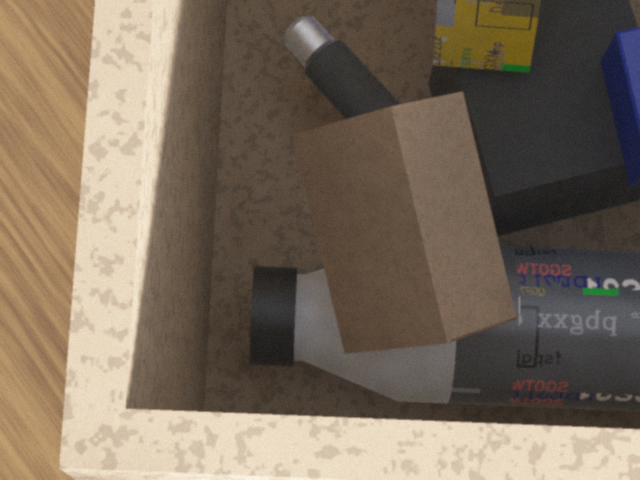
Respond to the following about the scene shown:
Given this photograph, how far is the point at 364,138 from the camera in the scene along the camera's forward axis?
1.367 ft

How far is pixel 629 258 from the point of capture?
18.58 inches

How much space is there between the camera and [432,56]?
0.53 metres

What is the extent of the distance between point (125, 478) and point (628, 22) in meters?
0.24

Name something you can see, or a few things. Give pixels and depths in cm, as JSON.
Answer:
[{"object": "box", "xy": [405, 226], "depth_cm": 41.1}, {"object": "block", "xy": [549, 120], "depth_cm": 46.5}]

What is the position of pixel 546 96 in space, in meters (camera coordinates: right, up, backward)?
(0.066, 0.042, -0.467)

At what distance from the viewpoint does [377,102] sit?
0.48 meters

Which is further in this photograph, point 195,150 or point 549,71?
point 549,71

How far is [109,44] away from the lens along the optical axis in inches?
11.71

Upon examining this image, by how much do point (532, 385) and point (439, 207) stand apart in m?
0.08

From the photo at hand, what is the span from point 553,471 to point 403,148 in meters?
0.14

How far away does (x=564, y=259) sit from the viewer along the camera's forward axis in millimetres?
470

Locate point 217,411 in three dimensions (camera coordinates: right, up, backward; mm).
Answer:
(-32, -54, -499)

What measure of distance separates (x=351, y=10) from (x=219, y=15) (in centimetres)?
5.6

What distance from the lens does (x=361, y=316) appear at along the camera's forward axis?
1.419ft

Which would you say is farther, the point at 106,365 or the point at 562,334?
the point at 562,334

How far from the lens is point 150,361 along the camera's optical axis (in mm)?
322

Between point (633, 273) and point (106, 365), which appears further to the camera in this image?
point (633, 273)
